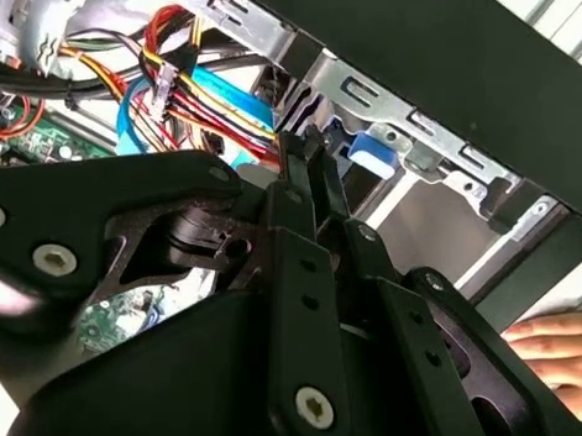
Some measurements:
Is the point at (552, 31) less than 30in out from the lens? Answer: yep
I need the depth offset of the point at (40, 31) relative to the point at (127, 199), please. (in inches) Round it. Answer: 6in
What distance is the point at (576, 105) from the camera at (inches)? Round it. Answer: 6in
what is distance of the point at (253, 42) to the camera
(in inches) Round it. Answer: 6in
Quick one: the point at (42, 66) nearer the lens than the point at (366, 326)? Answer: nope
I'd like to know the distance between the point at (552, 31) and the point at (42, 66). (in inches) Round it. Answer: 12in
